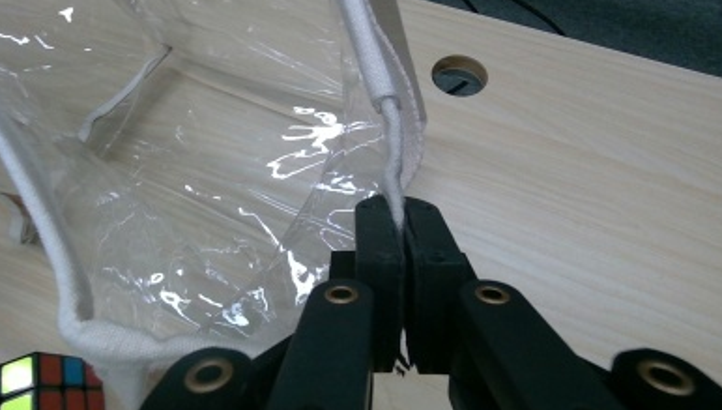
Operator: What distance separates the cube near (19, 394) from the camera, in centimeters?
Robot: 20.3 centimeters, roughly.
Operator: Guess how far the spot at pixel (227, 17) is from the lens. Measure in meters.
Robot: 0.402 meters or so.
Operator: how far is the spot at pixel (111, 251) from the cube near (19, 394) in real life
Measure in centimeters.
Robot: I'd say 10.6 centimeters.
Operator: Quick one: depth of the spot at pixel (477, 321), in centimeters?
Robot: About 6.5 centimeters from the camera.
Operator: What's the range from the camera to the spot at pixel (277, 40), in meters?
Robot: Roughly 0.386 meters.
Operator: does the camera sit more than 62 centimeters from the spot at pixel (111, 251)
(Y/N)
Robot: N.
